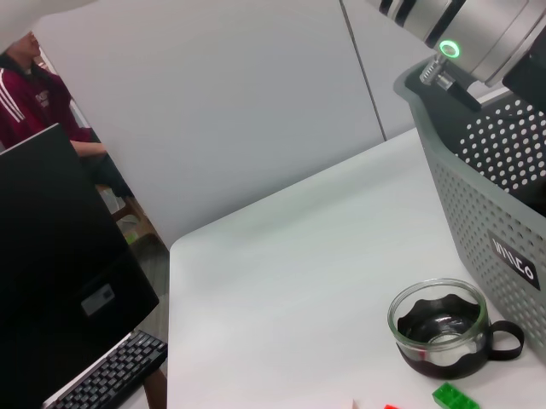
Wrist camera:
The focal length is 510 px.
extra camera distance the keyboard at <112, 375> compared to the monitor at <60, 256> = 14.8 cm
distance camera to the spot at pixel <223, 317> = 57.8 cm
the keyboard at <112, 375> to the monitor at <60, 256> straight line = 25.8 cm
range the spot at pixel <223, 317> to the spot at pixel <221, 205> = 26.8 cm
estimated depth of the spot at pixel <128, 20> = 67.4 cm
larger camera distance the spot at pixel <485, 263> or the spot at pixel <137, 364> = the spot at pixel <137, 364>
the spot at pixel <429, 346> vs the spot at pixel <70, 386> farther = the spot at pixel <70, 386>
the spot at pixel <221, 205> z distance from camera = 81.2 cm
